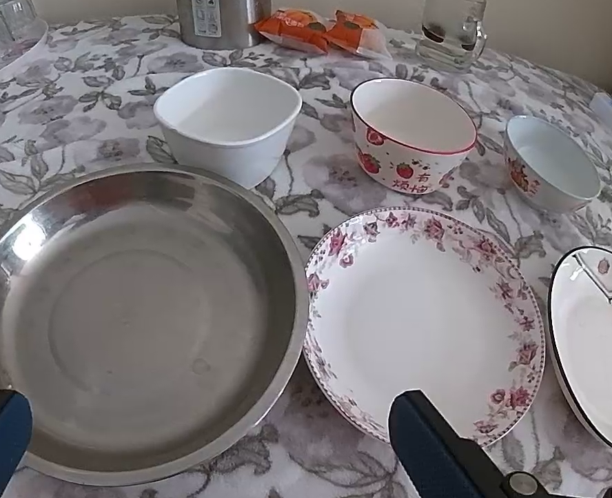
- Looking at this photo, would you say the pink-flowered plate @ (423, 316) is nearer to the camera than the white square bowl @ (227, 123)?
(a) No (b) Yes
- (b) Yes
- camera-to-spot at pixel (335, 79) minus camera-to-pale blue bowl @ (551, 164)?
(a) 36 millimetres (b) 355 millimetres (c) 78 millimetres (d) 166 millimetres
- (c) 78 millimetres
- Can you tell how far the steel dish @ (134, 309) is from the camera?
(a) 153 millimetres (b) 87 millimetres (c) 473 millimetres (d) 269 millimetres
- (d) 269 millimetres
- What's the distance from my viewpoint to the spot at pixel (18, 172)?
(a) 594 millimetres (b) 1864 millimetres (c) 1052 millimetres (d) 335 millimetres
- (d) 335 millimetres
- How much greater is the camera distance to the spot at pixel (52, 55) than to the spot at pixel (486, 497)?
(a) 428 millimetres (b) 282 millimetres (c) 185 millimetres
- (a) 428 millimetres
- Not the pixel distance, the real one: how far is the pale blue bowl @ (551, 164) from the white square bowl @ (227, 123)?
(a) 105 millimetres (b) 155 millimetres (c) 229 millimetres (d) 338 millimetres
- (d) 338 millimetres
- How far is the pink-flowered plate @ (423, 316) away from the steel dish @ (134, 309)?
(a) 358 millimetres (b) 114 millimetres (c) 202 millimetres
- (c) 202 millimetres
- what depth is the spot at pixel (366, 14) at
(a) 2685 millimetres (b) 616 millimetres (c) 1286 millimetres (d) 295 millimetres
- (b) 616 millimetres
